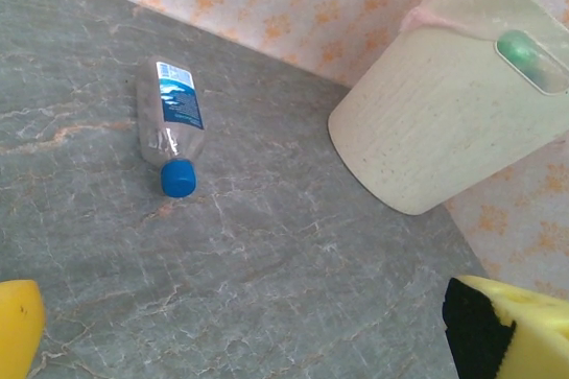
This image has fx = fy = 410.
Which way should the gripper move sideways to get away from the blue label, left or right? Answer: right
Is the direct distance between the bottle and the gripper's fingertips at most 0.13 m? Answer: No.
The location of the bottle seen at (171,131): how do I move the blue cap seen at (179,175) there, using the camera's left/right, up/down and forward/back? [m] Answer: left 0.009, up 0.039, forward 0.016
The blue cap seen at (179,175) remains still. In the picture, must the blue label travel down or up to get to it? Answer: down
